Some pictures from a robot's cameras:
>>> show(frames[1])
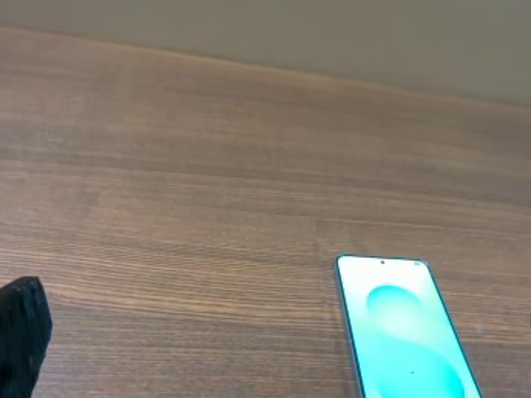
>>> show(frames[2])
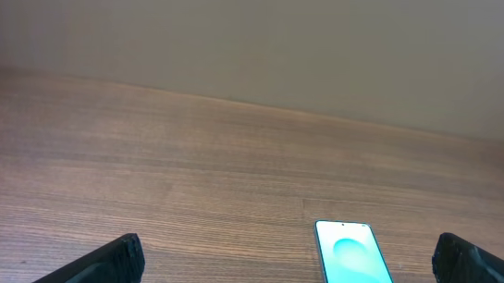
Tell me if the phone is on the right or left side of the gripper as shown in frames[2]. right
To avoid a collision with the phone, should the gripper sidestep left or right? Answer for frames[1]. left
